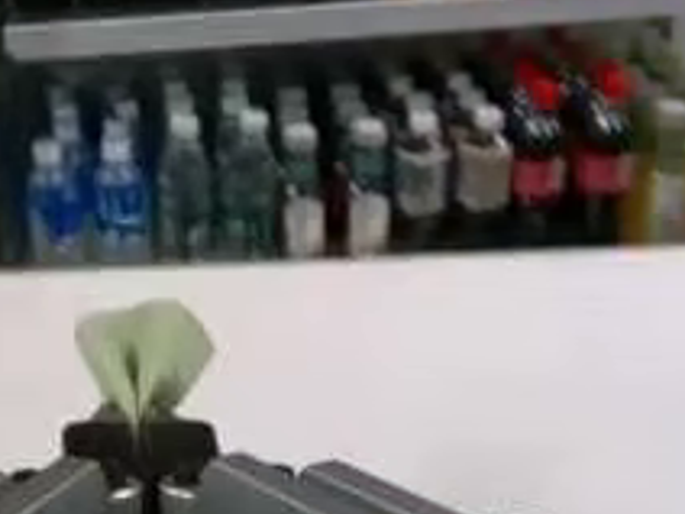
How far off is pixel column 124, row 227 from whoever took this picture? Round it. 127cm.
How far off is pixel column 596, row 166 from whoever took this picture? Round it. 133cm.
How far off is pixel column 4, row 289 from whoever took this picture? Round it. 49cm.
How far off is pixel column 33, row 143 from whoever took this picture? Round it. 125cm.
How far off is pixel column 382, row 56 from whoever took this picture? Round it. 148cm.
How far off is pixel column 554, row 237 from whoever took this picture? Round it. 137cm.
